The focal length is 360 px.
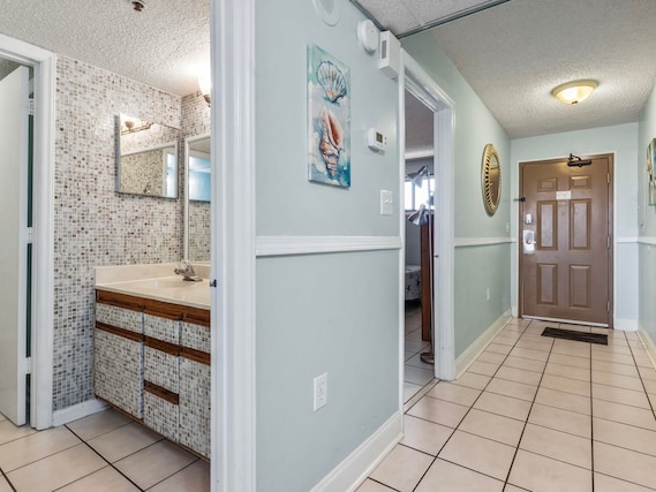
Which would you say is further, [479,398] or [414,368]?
[414,368]

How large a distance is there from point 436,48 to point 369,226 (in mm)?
1567

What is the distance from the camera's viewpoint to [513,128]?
418cm

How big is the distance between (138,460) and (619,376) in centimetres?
323

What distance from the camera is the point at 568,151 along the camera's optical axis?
14.0ft

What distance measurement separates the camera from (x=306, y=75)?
4.24 feet

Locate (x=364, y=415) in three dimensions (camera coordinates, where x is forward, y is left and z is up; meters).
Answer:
(1.64, -0.17, -0.77)

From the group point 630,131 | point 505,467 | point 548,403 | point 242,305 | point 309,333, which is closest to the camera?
point 242,305

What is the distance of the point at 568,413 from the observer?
2.09 m

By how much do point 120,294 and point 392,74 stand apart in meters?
1.86

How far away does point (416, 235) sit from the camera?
631 centimetres

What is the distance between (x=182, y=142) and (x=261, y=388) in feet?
7.37

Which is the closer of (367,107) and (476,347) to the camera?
(367,107)

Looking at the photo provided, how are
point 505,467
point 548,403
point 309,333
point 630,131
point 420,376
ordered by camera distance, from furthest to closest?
point 630,131
point 420,376
point 548,403
point 505,467
point 309,333

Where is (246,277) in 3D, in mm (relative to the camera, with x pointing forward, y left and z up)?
(1078, 240, -92)

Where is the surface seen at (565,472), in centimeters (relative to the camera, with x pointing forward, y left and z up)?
(156, -106, -101)

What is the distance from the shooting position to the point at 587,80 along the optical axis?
2.89m

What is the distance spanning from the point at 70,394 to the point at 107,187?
49.7 inches

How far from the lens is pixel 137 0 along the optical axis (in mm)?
1718

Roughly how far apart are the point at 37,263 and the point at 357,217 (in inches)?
70.7

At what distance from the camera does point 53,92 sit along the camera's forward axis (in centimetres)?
209

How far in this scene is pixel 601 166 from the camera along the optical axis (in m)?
4.08

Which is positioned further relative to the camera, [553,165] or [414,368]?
[553,165]
